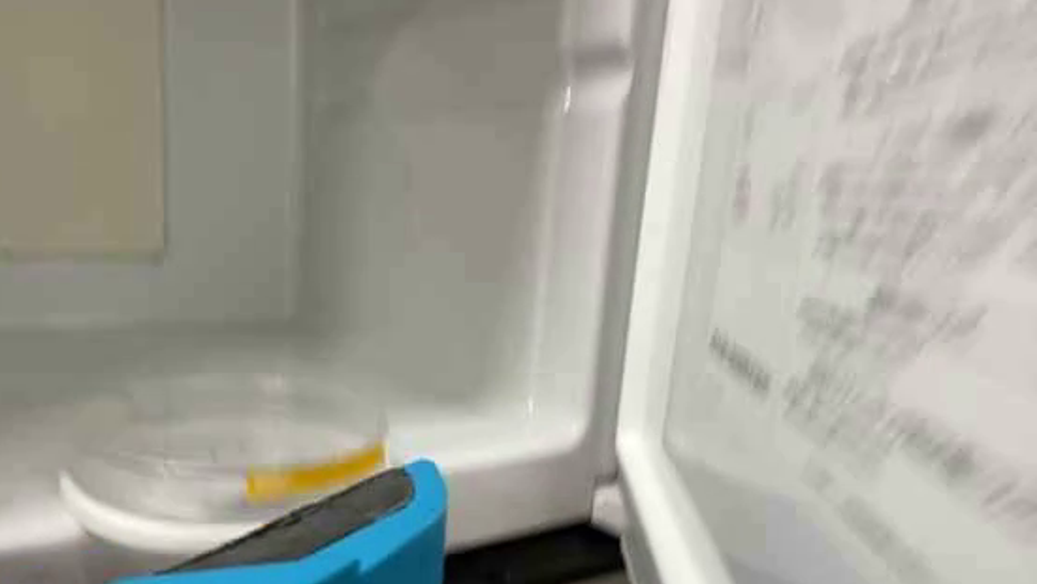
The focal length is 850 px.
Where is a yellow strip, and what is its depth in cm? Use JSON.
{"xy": [290, 481], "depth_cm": 23.7}
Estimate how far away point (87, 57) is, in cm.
43.9
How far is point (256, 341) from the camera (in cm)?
47.3
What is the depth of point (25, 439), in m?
0.279
